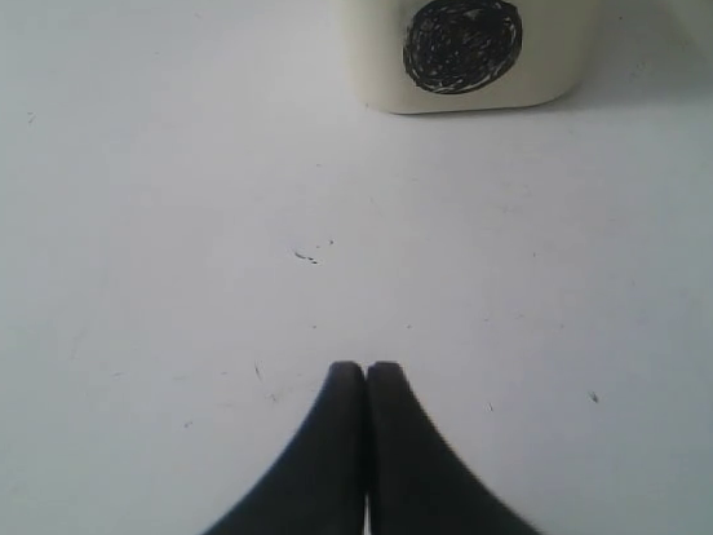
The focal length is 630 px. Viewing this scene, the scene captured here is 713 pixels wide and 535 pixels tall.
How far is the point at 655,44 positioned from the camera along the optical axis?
0.410m

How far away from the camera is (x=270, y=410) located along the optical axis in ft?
0.797

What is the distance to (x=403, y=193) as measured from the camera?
1.071ft

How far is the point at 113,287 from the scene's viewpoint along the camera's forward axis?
0.293m

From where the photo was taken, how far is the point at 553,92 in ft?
1.176

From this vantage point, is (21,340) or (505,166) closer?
(21,340)

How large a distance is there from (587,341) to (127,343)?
18.9 cm

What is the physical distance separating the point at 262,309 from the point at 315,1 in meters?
0.291

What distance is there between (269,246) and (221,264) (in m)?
0.024

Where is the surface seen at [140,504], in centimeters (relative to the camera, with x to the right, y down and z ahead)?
(-7.3, 8.0, 22.1)

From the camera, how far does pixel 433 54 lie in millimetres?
329

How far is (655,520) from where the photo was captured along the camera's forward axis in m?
0.206

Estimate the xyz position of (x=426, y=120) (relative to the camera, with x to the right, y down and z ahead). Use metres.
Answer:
(0.041, -0.085, 0.366)

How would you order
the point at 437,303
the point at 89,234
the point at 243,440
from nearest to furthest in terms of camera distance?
the point at 243,440, the point at 437,303, the point at 89,234

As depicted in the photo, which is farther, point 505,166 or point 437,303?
point 505,166

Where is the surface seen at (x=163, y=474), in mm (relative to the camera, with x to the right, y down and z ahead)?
(-68, 72, 228)

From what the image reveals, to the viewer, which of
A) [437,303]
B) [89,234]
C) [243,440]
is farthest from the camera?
[89,234]

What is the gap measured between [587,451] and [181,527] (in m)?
0.139

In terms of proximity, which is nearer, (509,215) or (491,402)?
(491,402)

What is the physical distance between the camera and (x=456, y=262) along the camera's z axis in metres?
0.291

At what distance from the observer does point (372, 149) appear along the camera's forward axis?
353mm

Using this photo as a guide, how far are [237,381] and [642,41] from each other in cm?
34.1

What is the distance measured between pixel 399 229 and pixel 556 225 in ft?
0.244
